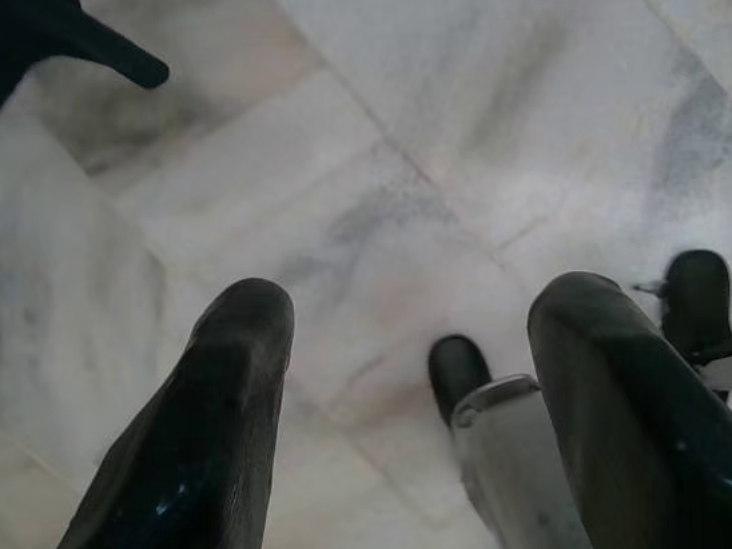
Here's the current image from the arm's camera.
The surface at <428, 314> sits 0.628 m from the camera.
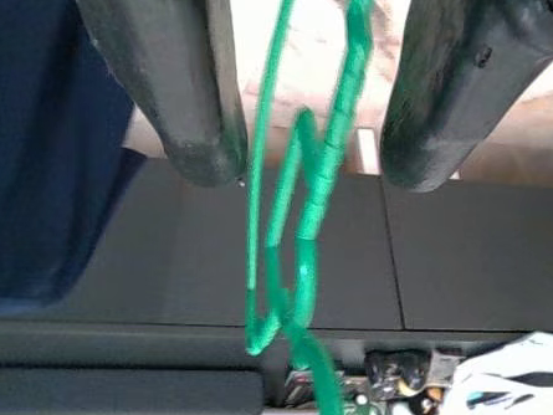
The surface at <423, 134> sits 0.078 m from the camera.
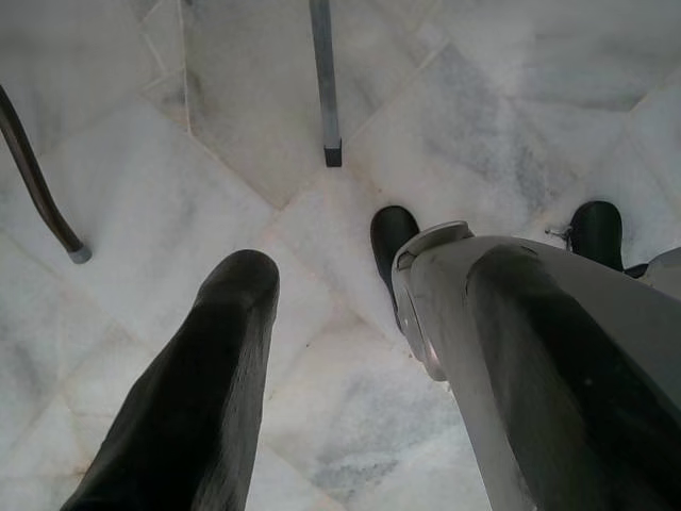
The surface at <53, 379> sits 0.622 m from the camera.
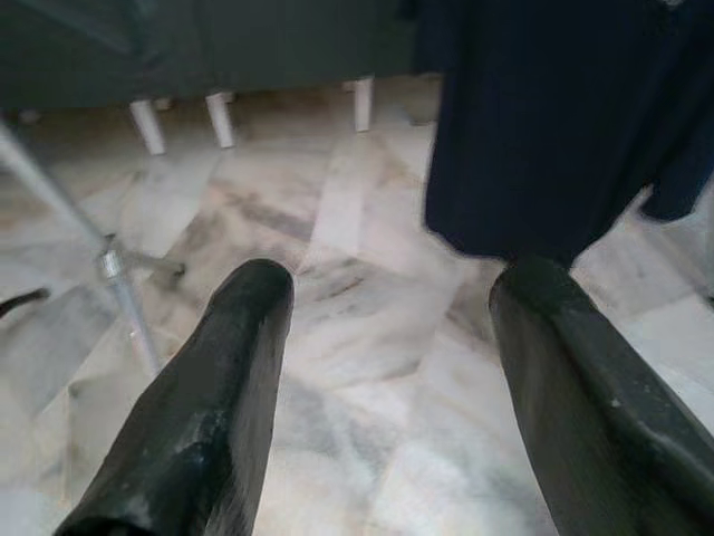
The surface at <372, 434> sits 0.765 m from the camera.
